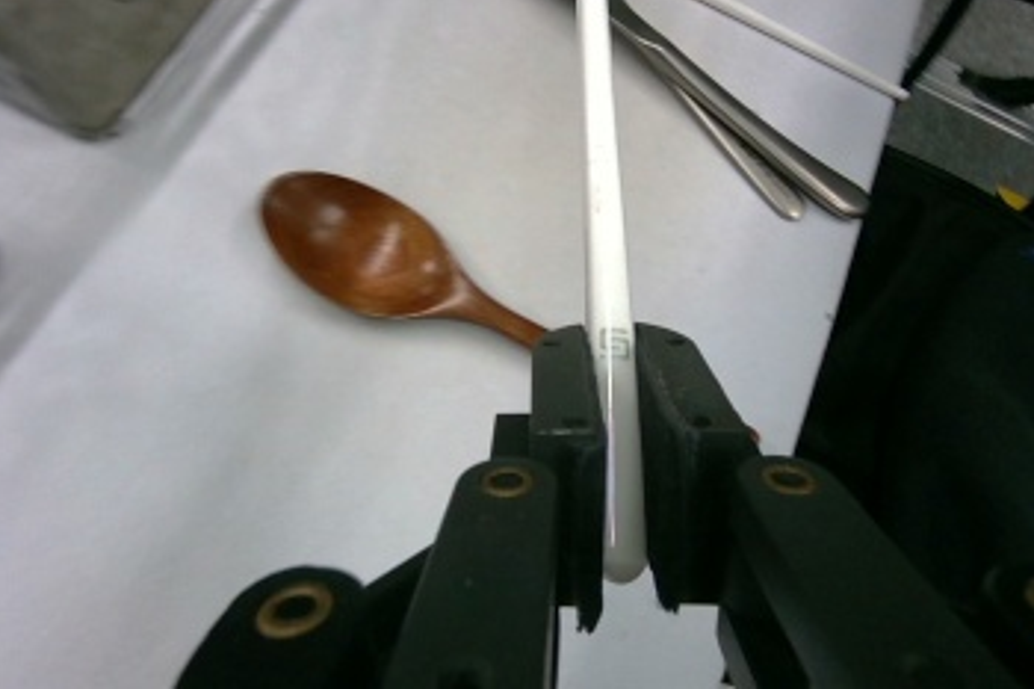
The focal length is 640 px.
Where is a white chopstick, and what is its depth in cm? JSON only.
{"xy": [805, 45], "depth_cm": 29.0}
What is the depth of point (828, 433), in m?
0.29
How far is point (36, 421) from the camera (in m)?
0.19
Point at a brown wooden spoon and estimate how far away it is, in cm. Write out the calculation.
Location: (358, 243)
Opposite edges: (379, 313), (424, 223)
Size in pixels = √((424 - 379)² + (313 - 223)²) = 101 px
Actual size ≈ 3.3 cm
Depth = focal length · actual size / size in pixels = 640 · 3.3 / 101 = 20.9 cm
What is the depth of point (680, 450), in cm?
7.6
